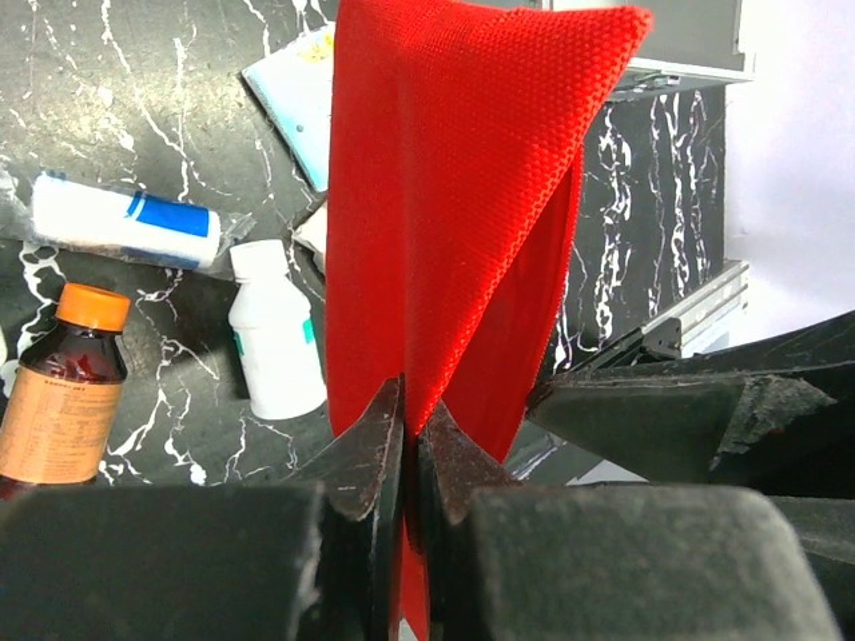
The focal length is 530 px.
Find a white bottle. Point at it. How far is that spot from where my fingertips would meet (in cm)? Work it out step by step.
Where the fingertips would meet: pixel (411, 390), depth ~ 14.9 cm
White bottle: pixel (269, 317), depth ~ 28.5 cm
Forward = object depth - fingertip depth = 28.5 - 14.9 = 13.6 cm
Right of the fingertips ~ -7.9 cm
Down from the fingertips ~ -2.3 cm
Total distance = sqrt(forward**2 + right**2 + down**2) = sqrt(13.6**2 + (-7.9)**2 + (-2.3)**2) = 15.9 cm
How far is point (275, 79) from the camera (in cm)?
29.3
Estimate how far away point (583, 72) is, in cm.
7.7
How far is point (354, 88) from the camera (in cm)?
14.3
